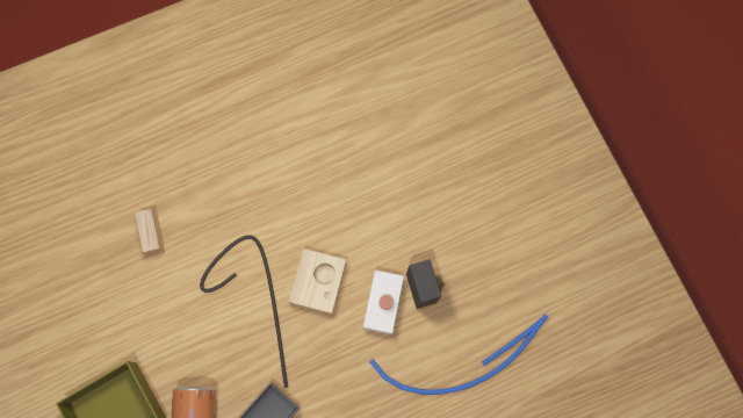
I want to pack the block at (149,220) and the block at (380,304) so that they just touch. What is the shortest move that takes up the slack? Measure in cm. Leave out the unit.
28.4
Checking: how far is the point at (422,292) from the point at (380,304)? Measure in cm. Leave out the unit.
6.5
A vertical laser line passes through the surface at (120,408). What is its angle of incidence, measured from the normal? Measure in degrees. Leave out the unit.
0
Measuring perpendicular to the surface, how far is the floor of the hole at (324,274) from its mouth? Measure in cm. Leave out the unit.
1.8
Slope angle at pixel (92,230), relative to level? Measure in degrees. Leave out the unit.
0
